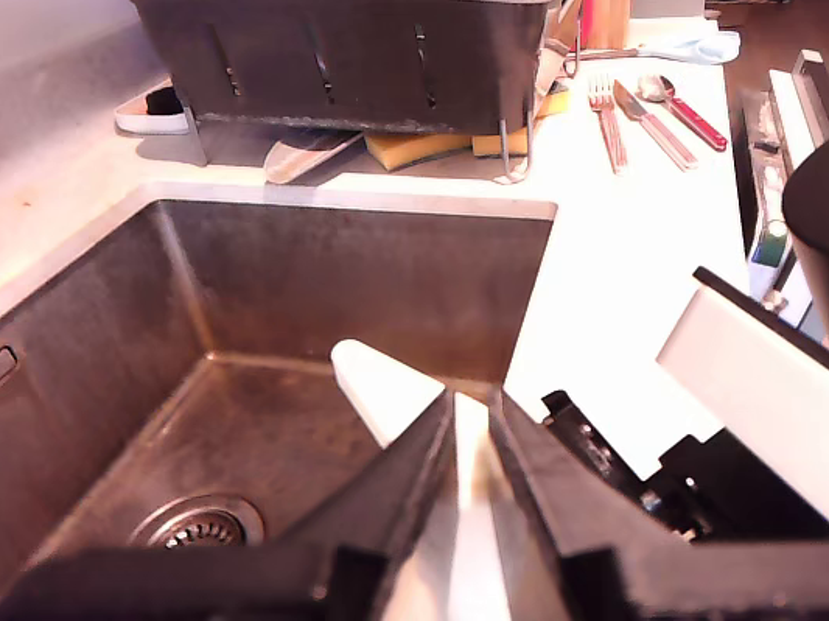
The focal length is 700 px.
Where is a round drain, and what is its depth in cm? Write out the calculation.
Position in the image: (199, 520)
Opposite edges: (141, 523), (261, 518)
Size in the image = sqrt((261 - 141)**2 + (523 - 518)**2) = 120 px
Actual size ~ 9.6 cm
Distance = focal length * actual size / size in the image = 700 * 9.6 / 120 = 56.0 cm
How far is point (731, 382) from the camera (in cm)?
14.8
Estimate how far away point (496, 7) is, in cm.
47.5
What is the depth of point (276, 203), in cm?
59.5
